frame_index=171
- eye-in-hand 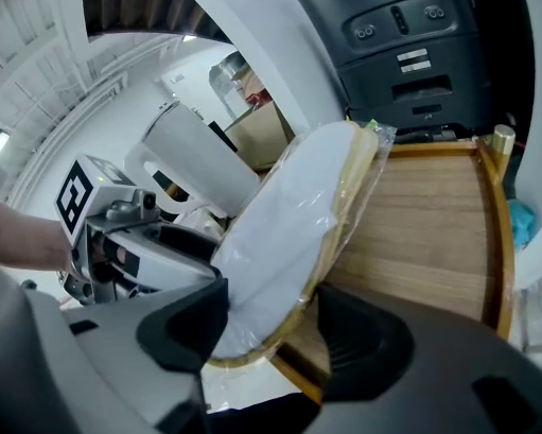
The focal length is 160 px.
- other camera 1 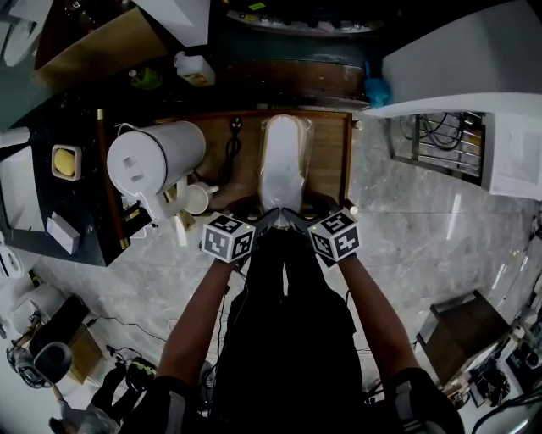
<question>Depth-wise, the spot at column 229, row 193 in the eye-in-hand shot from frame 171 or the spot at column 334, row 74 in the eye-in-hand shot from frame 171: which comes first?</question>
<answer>The spot at column 229, row 193 in the eye-in-hand shot from frame 171</answer>
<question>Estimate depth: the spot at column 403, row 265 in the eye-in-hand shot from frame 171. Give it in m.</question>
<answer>Around 0.11 metres</answer>
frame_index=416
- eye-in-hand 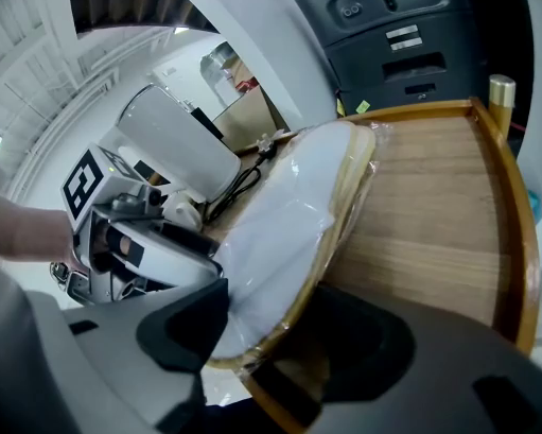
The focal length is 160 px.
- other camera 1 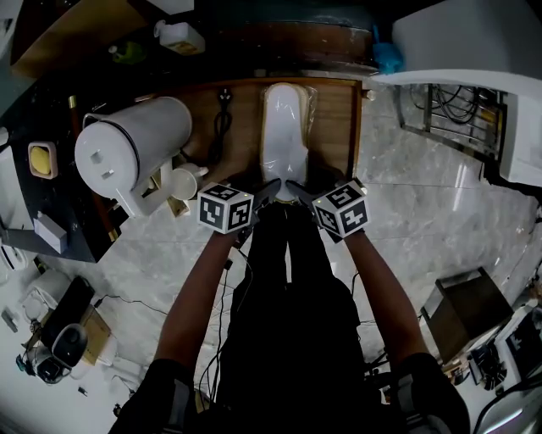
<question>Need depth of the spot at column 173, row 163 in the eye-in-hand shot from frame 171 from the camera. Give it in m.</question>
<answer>Around 0.27 metres</answer>
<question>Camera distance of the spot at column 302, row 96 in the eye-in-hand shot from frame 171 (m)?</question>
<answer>Around 0.49 metres</answer>
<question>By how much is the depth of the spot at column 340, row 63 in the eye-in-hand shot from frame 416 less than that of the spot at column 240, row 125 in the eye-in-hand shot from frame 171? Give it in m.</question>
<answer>0.35 metres</answer>
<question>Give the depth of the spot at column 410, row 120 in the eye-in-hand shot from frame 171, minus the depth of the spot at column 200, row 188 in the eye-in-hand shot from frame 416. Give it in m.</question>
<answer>0.06 metres</answer>
